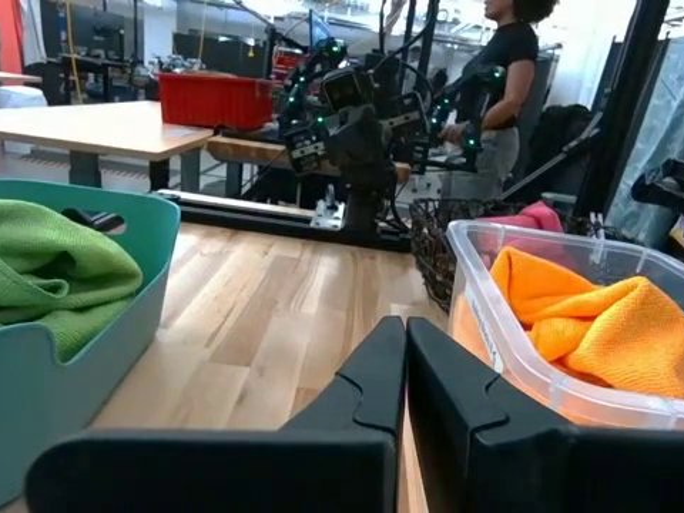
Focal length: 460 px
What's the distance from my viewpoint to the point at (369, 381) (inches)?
2.8in.
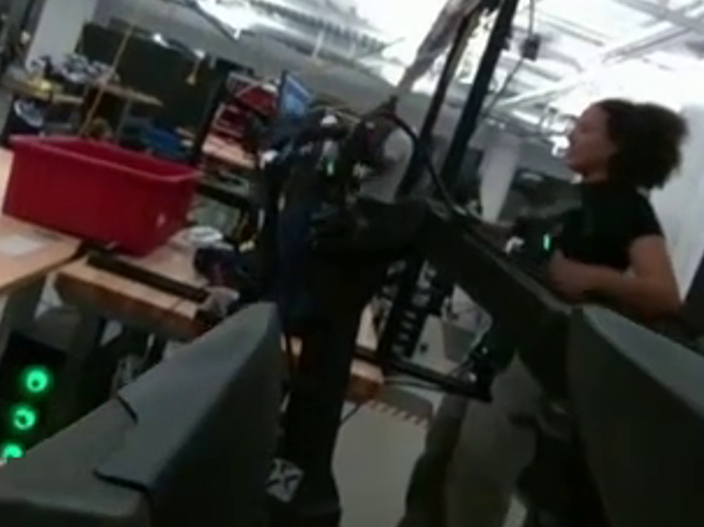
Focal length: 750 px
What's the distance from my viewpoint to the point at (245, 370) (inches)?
3.2in.
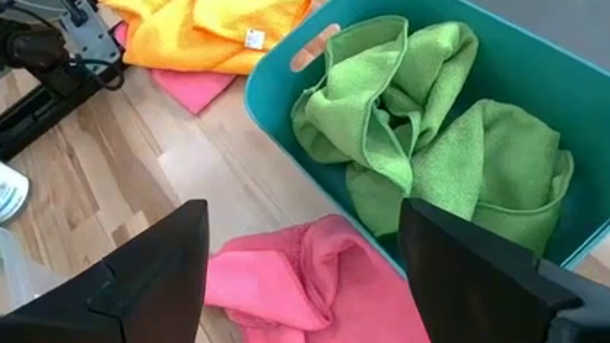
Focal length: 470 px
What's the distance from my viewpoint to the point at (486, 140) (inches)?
14.9in.
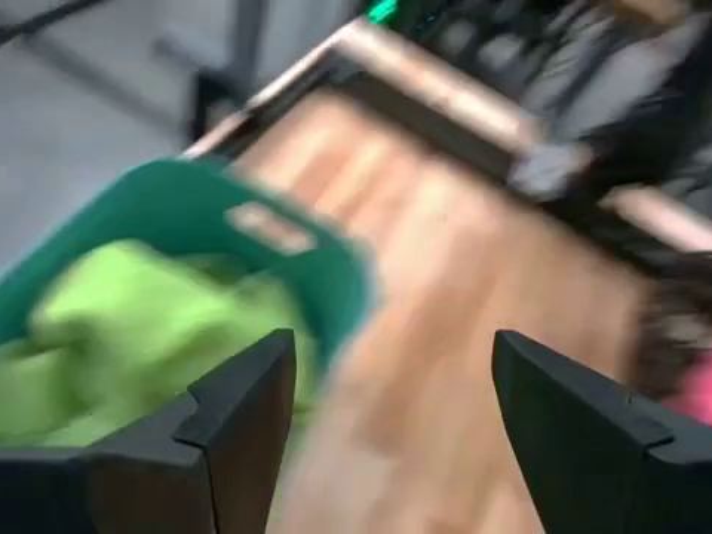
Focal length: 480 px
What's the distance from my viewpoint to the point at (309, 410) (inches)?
10.9in.
